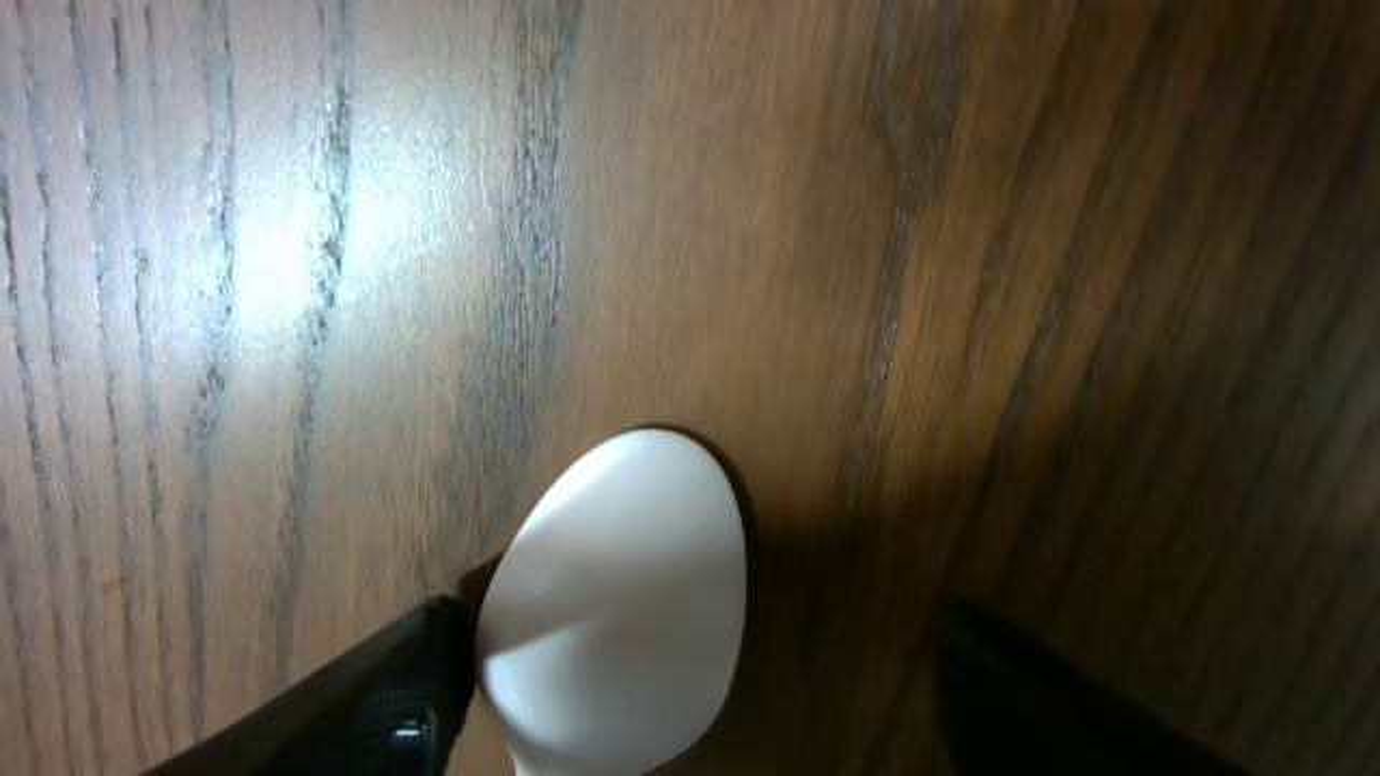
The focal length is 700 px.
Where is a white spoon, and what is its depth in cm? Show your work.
Position in the image: (615, 602)
Endpoints: (484, 602), (744, 602)
Apparent span = 744 − 484 = 260 px
Physical span ≈ 3.4 cm
Depth = focal length × physical span ÷ apparent span = 700 × 3.4 ÷ 260 = 9.2 cm
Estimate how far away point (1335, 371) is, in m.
0.08
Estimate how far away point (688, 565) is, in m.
0.09
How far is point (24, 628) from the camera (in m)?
0.10
